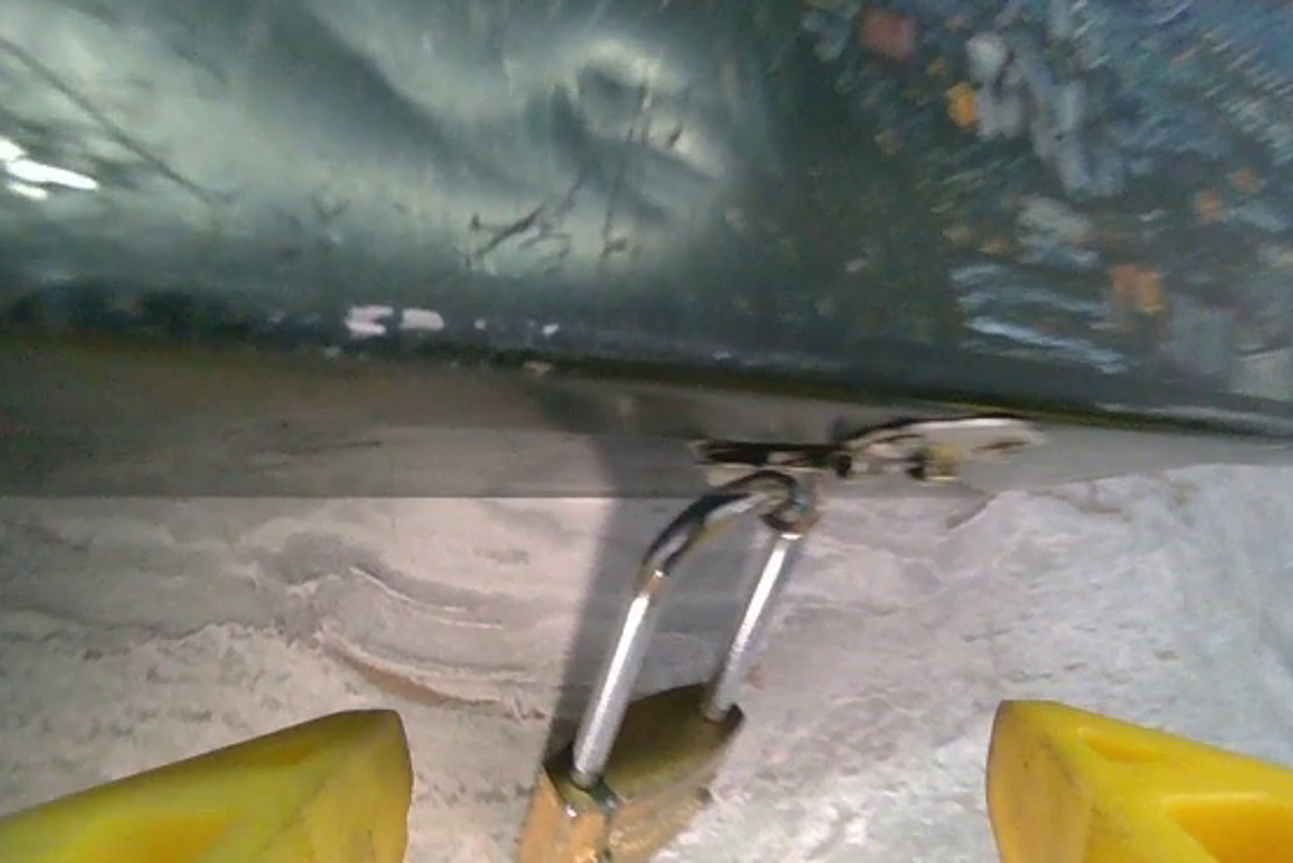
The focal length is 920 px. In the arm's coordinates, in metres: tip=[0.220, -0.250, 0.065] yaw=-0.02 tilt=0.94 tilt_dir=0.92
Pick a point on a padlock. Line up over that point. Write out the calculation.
Padlock: at (640, 761)
Where the gripper would land: (573, 741)
Error right in the picture ≈ 0.011 m
Error up in the picture ≈ -0.004 m
Picture right, in the arm's axes = (cos(yaw), sin(yaw)) = (cos(-0.02), sin(-0.02)) = (1.000, -0.020)
Picture up, in the arm's axes = (-sin(yaw), cos(yaw)) = (0.020, 1.000)
Move = error right × picture right + error up × picture up = 0.011 × (1.000, -0.020) + (-0.004) × (0.020, 1.000) = (0.011, -0.004) m
New position = tip + move = (0.220, -0.250) + (0.011, -0.004) = (0.231, -0.254) m
Distance to move = √(0.011² + (-0.004)²) = 0.012 m
Lined up to begin with (within 0.02 m)? 0.012 < 0.02, so yes
